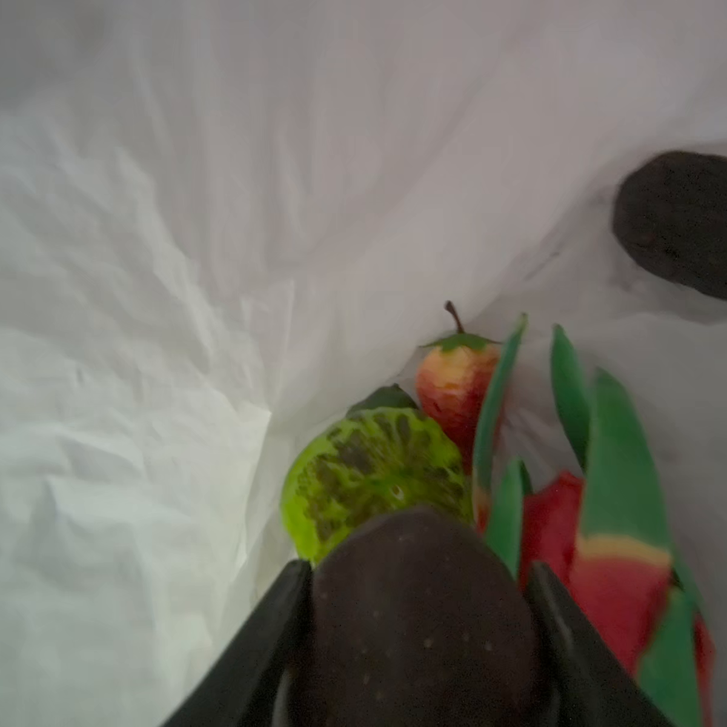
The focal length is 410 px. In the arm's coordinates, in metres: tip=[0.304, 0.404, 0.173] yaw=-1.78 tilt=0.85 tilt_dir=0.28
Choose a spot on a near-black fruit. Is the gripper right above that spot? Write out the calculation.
Near-black fruit: at (418, 635)
Going straight down, the gripper lands at: (415, 585)
Gap right in the image ≈ 0.012 m
Gap up in the image ≈ 0.000 m
Image right, in the arm's axes = (cos(yaw), sin(yaw)) = (cos(-1.78), sin(-1.78)) = (-0.208, -0.978)
Image up, in the arm's axes = (-sin(yaw), cos(yaw)) = (0.978, -0.208)
Move = gap right × image right + gap up × image up = 0.012 × (-0.208, -0.978) + 0.000 × (0.978, -0.208) = (-0.002, -0.012) m
New position = tip + move = (0.304, 0.404) + (-0.002, -0.012) = (0.302, 0.392) m
Distance to move = √((-0.002)² + (-0.012)²) = 0.012 m
Lined up (within 0.02 m)? 0.012 < 0.02, so yes
